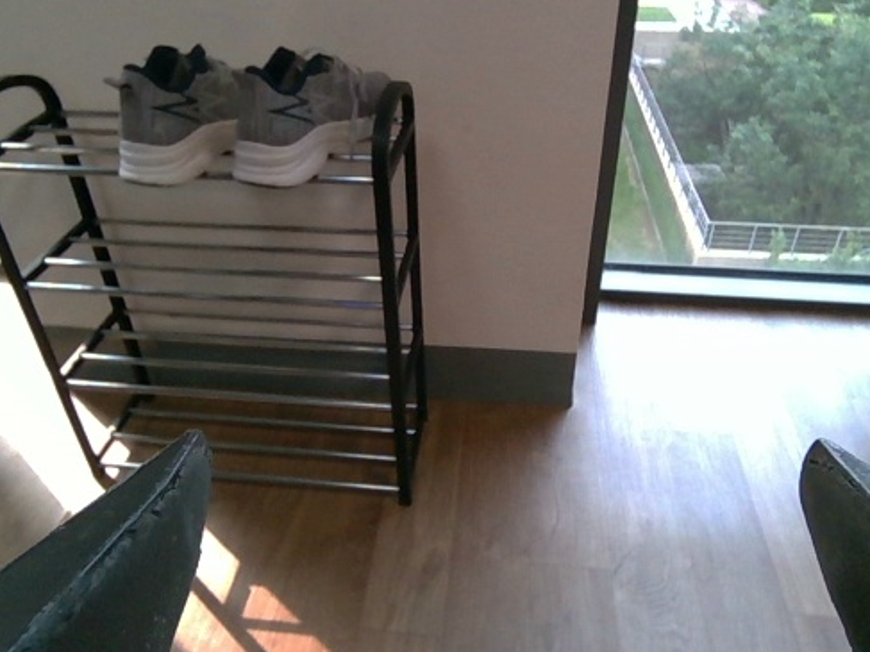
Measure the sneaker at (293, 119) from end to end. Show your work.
Actual size ≈ 13.0 cm
Edges: (240, 112), (371, 130)
Size in the image = √((371 - 240)² + (130 - 112)²) = 132 px
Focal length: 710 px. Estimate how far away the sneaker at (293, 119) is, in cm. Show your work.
Distance from the camera = focal length × actual size / size in the image = 710 × 13.0 / 132 = 69.9 cm
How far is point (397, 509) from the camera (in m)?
1.005
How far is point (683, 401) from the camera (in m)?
1.198
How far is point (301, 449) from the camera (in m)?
1.088
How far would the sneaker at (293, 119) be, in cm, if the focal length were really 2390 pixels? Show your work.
Distance from the camera = focal length × actual size / size in the image = 2390 × 13.0 / 132 = 235.4 cm
